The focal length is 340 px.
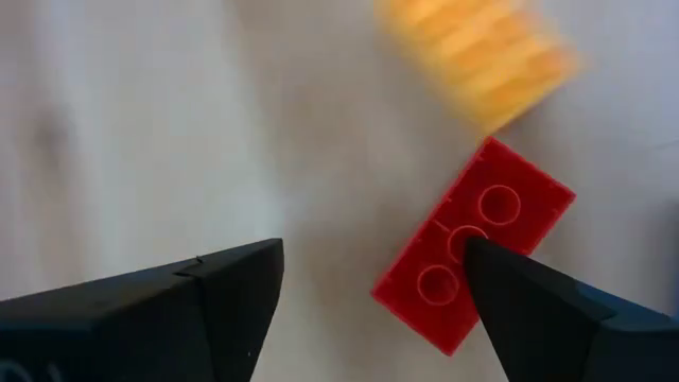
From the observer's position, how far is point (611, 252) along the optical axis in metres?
0.12

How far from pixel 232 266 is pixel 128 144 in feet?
0.34

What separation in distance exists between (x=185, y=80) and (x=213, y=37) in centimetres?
2.1

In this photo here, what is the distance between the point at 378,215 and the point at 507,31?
0.08 metres

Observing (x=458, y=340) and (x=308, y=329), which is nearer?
(x=458, y=340)

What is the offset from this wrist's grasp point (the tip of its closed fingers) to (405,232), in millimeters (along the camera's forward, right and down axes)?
(20, 13, -5)

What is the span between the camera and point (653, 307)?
0.12 metres

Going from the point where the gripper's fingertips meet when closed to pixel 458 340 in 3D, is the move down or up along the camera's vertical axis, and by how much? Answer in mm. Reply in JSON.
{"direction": "down", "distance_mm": 29}

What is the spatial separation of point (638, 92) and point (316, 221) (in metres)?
0.12

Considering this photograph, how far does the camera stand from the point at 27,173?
15.3cm

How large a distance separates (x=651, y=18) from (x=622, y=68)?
0.060 ft

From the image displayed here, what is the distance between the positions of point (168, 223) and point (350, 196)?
78 millimetres

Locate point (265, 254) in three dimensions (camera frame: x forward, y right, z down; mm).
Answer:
(92, -21, 16)

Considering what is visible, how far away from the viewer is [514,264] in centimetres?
8.2

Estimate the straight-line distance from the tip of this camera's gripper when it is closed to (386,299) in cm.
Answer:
2.0

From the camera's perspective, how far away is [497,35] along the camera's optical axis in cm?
11.3

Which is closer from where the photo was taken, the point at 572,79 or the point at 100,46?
the point at 572,79

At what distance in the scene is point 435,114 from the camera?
12.7 centimetres

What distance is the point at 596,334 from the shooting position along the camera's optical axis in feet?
0.19

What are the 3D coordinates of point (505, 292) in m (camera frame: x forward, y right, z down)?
(0.083, 0.039, 0.024)

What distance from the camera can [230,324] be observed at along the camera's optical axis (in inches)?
2.71

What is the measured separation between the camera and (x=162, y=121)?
14.3 cm

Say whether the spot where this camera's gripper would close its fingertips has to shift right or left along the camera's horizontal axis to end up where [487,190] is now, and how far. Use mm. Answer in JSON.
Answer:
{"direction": "right", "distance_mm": 36}

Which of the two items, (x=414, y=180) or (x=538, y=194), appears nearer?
(x=538, y=194)

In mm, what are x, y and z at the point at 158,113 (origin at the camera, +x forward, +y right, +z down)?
(143, -77, -34)
